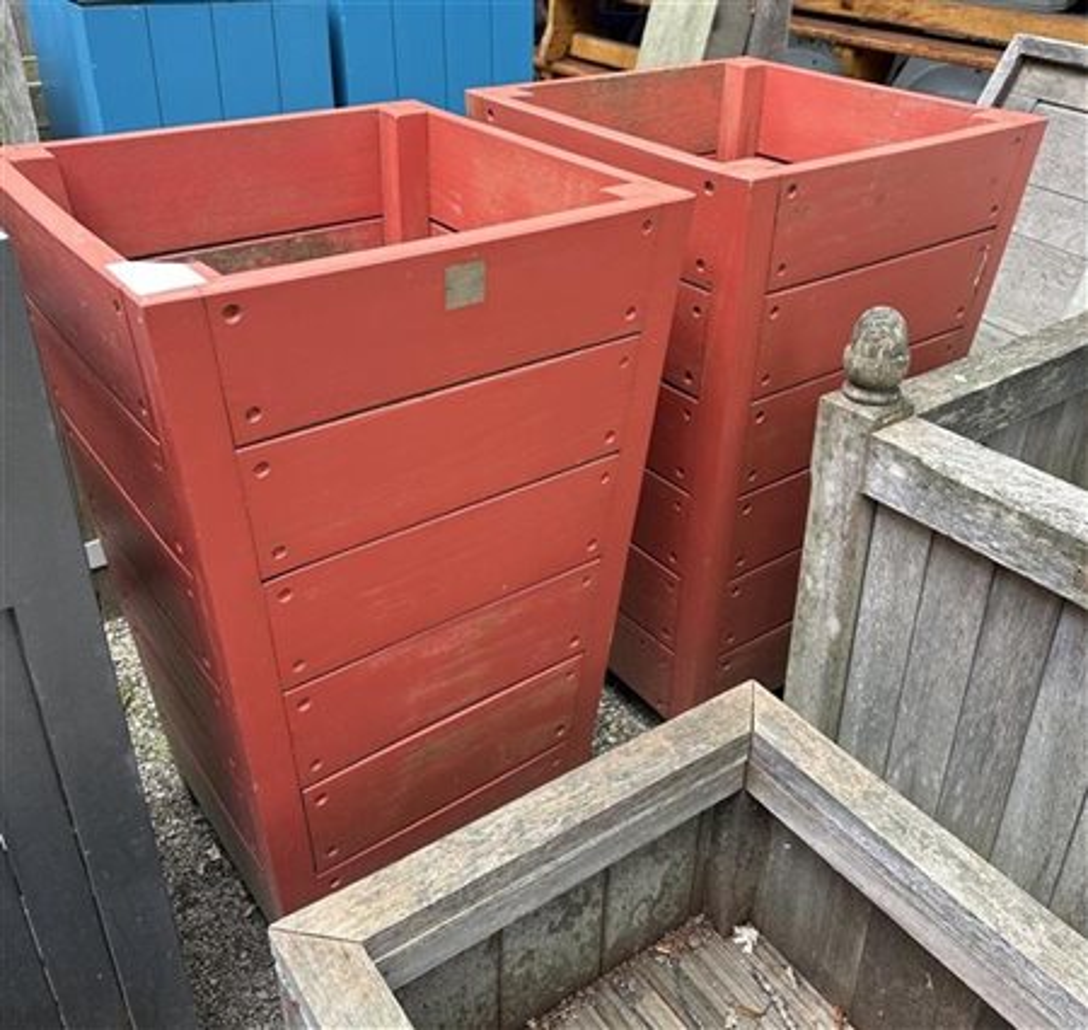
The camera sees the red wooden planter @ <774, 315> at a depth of 2.3m.
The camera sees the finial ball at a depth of 2.0m.
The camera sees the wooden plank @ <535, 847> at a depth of 1.9m.
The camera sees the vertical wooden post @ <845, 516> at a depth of 2.1m.
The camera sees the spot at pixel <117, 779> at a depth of 1.9m.
